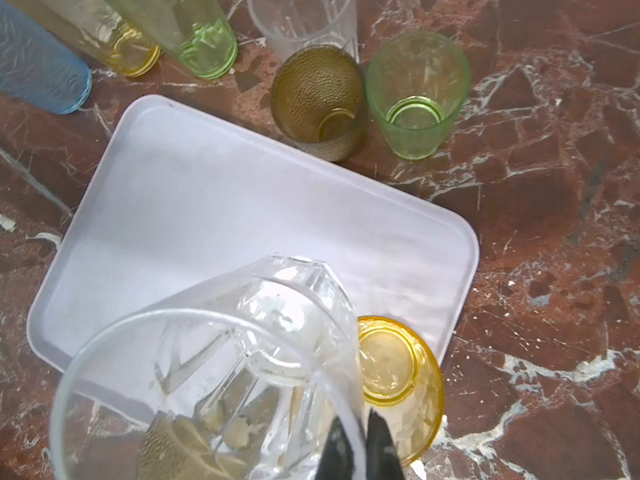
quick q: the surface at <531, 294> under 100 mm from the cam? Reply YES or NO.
NO
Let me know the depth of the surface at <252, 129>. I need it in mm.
358
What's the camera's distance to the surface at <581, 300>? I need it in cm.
25.9
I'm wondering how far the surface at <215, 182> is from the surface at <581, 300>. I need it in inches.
13.7
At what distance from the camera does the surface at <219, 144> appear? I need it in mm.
361
